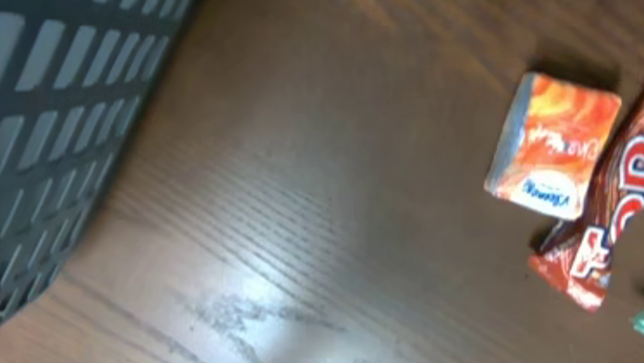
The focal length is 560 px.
Of pixel (518,171) and pixel (170,292), the more remote from the camera is pixel (170,292).
The range from the camera to pixel (411,163) is 351 millimeters.
Measured from the camera, the farther of pixel (256,4) and pixel (102,18) is pixel (256,4).
Along the camera's viewing axis, pixel (617,242) is 339 millimeters out.
The direct distance between pixel (617,242) and pixel (170,292) works out to 297 millimeters.
